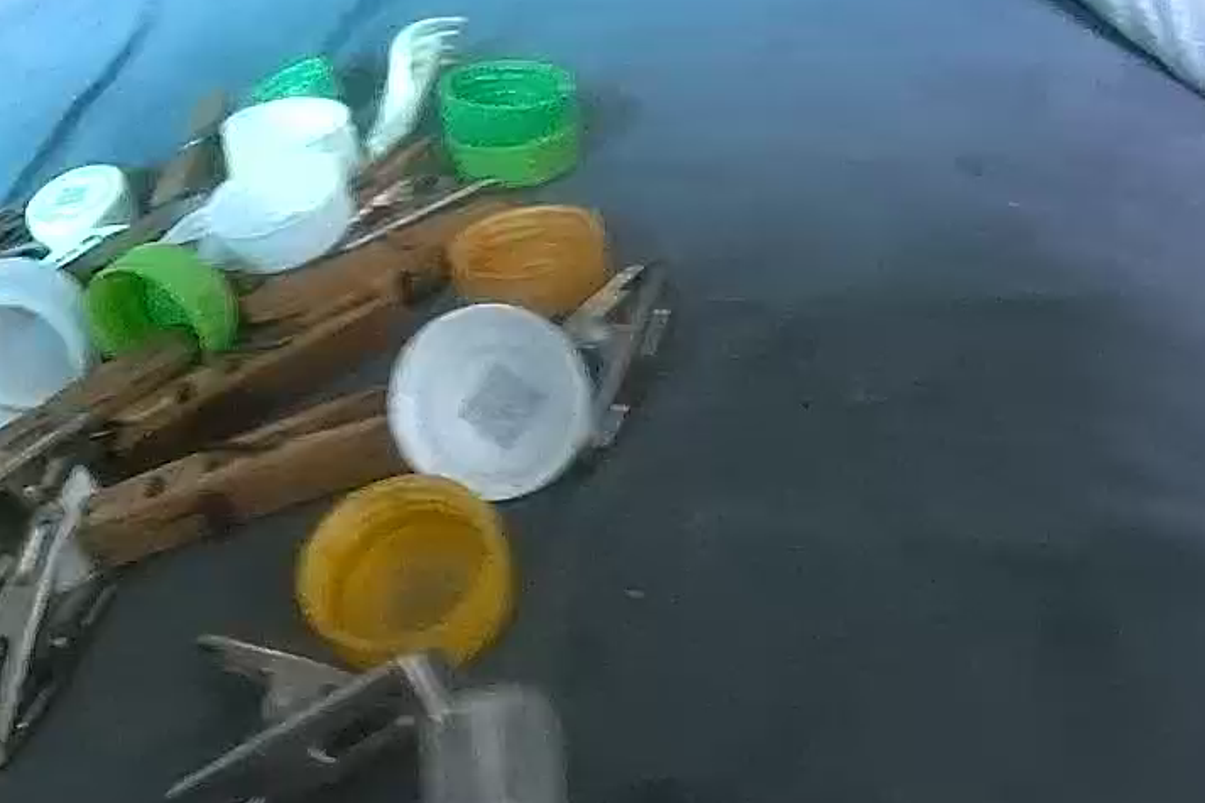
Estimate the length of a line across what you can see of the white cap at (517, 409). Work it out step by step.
Actual size ≈ 3.3 cm
Edge pixels: (394, 360), (595, 441)
Size in pixels = √((595 - 394)² + (441 - 360)²) = 217 px
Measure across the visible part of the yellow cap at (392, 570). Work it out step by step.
Actual size ≈ 3.2 cm
Edge pixels: (296, 572), (514, 568)
Size in pixels = √((514 - 296)² + (572 - 568)²) = 218 px
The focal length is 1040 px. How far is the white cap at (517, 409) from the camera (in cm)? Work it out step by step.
Distance from the camera = focal length · actual size / size in pixels = 1040 · 3.3 / 217 = 15.8 cm
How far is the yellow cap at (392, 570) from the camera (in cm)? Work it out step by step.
Distance from the camera = focal length · actual size / size in pixels = 1040 · 3.2 / 218 = 15.3 cm
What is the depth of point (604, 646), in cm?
13.9
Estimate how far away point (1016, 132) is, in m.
0.19
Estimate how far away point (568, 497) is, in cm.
15.7
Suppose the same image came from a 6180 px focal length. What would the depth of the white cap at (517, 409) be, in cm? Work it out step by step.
Distance from the camera = focal length · actual size / size in pixels = 6180 · 3.3 / 217 = 94.0 cm
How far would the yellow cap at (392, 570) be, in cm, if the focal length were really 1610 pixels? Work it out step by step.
Distance from the camera = focal length · actual size / size in pixels = 1610 · 3.2 / 218 = 23.6 cm
